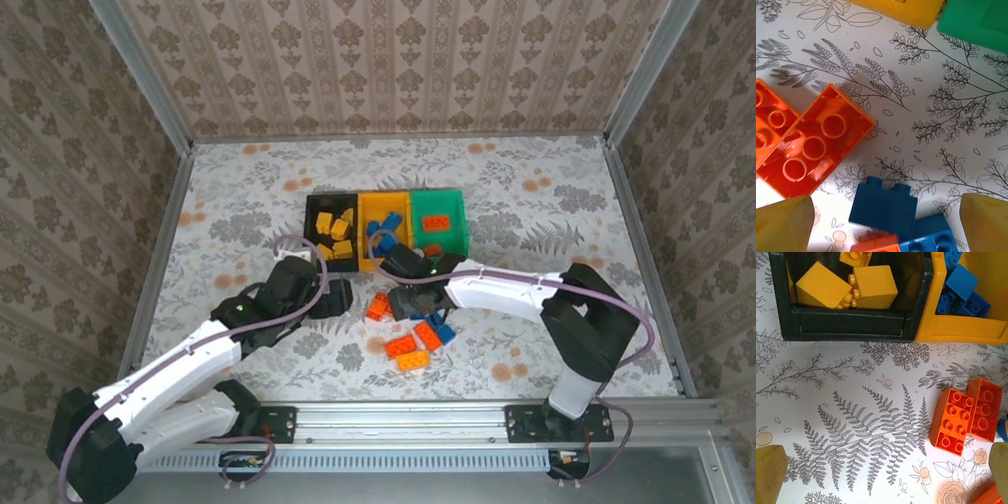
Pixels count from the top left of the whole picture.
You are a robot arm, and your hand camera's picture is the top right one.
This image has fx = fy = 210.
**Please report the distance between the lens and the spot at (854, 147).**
10.7 cm

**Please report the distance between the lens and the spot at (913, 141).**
12.8 cm

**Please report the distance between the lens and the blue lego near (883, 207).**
10.1 cm

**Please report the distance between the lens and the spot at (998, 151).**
12.7 cm

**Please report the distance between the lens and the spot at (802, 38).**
12.4 cm

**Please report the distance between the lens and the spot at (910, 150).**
12.9 cm

